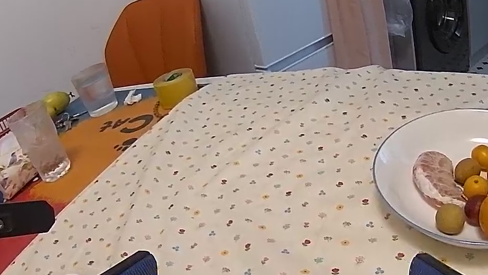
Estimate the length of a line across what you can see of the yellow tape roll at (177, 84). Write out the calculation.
Physical size ≈ 7.7 cm
Opposite edges: (157, 95), (195, 80)
Apparent size = √((195 − 157)² + (95 − 80)²) = 41 px
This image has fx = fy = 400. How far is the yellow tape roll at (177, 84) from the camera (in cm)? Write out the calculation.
Depth = focal length × physical size / apparent size = 400 × 7.7 / 41 = 75.1 cm
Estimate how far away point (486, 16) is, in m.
2.159
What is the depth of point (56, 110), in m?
0.861
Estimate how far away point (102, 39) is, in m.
1.341
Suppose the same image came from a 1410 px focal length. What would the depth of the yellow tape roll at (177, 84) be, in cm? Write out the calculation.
Depth = focal length × physical size / apparent size = 1410 × 7.7 / 41 = 264.8 cm
